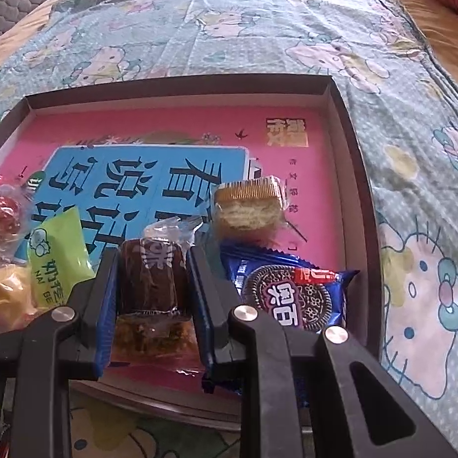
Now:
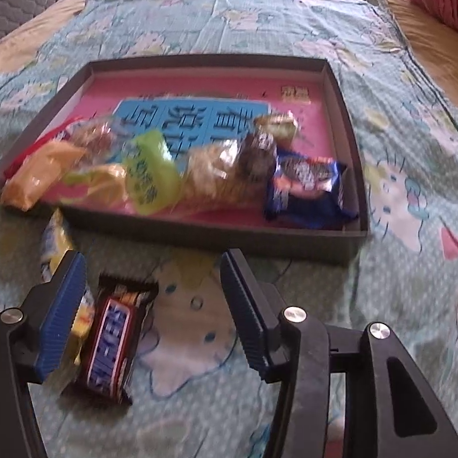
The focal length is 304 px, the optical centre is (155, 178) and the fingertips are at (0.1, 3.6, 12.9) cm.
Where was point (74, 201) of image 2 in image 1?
out of view
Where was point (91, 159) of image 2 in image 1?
out of view
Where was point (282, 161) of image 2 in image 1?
[251, 274]
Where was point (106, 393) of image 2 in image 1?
out of view
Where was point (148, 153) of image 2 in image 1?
[59, 252]
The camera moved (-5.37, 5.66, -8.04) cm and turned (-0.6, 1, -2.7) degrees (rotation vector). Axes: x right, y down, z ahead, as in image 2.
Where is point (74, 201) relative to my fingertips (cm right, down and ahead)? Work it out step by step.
Match in image 1: out of view, so can't triangulate
Depth by eye ≈ 21.5 cm
Right of the camera ≈ -5.9 cm
Down from the camera ≈ 1.6 cm
Offset = (right, down, depth) − fingertips = (-5.9, 1.6, 21.5) − (0.1, 3.6, 12.9) = (-6.0, -2.0, 8.6) cm
Between the fingers? no
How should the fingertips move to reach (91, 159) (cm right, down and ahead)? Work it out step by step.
Match in image 1: out of view, so can't triangulate
Depth by eye ≈ 24.5 cm
Right of the camera = (x − centre x) × depth / focal length = (91 − 155) × 24.5 / 304 = -5.2 cm
Down from the camera = (y − centre y) × depth / focal length = (159 − 178) × 24.5 / 304 = -1.5 cm
Offset = (right, down, depth) − fingertips = (-5.2, -1.5, 24.5) − (0.1, 3.6, 12.9) = (-5.3, -5.1, 11.6) cm
Between the fingers? no
